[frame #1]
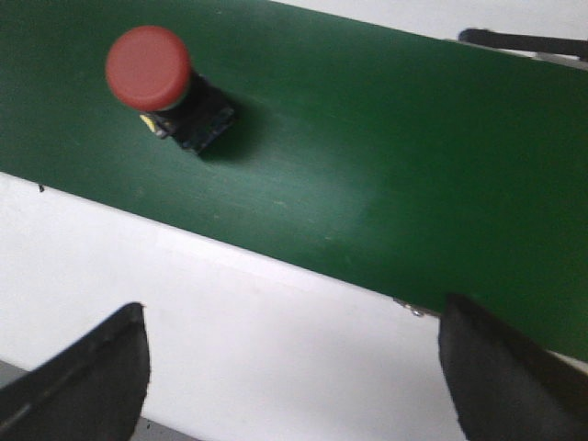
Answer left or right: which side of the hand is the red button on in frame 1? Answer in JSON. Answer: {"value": "left"}
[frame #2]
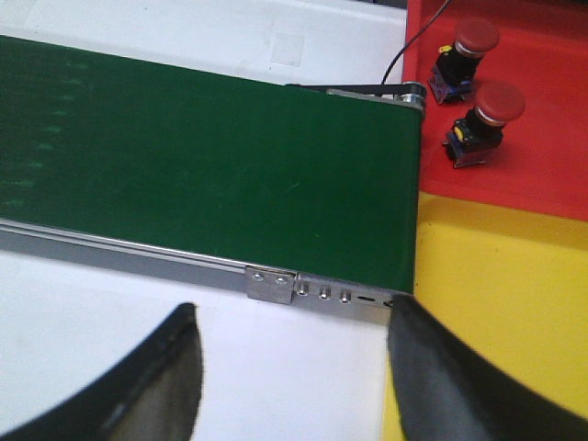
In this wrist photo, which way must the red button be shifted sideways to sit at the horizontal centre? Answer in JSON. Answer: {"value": "left"}
